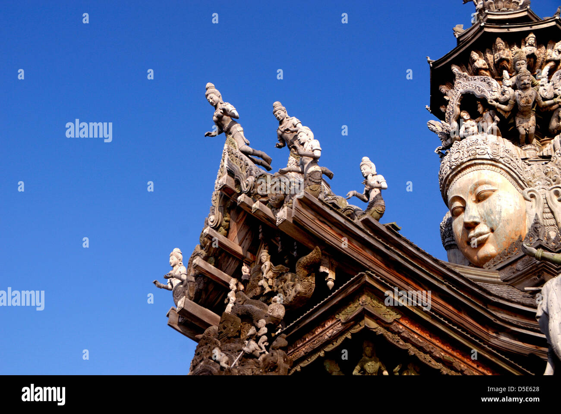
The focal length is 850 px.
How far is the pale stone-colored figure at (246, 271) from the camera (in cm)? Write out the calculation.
Edges: (244, 262), (244, 280)
Real size: about 35.9 cm
Size in pixels = 280 - 262 = 18 px
Depth = focal length * real size / size in pixels = 850 * 35.9 / 18 = 1695.3 cm
